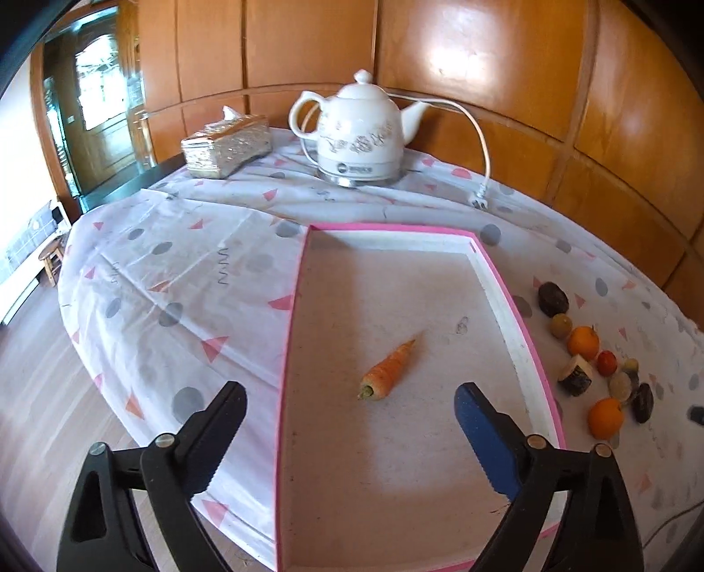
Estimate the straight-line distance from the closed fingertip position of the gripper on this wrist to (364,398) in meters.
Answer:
0.062

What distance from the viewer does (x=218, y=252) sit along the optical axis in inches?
11.56

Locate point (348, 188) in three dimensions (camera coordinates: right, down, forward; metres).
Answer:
(-0.002, -0.187, 0.400)

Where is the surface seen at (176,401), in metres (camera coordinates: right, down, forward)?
(-0.137, 0.074, 0.173)

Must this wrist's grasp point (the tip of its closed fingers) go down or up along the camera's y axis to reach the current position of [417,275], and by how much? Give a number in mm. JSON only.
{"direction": "up", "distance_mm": 66}

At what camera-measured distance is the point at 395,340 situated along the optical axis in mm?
217

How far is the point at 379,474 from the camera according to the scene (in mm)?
148

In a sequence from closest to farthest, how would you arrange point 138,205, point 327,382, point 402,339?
point 327,382, point 402,339, point 138,205

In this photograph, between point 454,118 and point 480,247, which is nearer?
point 480,247

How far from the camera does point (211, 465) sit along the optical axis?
6.8 centimetres

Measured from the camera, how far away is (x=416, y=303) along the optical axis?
244 millimetres

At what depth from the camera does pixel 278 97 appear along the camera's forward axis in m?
0.511

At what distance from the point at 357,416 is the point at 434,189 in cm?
39.4

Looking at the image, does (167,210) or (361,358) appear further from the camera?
(167,210)

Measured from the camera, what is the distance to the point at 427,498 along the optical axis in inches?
5.36

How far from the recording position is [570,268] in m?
0.303

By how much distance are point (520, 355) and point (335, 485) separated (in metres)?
0.176

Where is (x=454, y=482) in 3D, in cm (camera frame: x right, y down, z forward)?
(6.9, 11.6, 14.2)

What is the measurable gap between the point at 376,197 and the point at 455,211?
113 mm

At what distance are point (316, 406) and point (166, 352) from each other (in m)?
0.144

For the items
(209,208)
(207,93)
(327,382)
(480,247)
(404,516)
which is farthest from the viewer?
(207,93)

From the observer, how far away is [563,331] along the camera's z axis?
219mm

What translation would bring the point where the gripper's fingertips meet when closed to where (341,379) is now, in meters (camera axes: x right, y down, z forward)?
(-0.006, 0.018, 0.063)

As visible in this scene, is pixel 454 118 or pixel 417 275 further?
pixel 454 118

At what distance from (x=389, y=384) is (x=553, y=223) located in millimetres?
447

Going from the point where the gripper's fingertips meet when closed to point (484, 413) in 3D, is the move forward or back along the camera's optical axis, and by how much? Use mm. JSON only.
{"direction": "back", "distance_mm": 51}

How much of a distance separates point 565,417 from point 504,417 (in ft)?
0.592
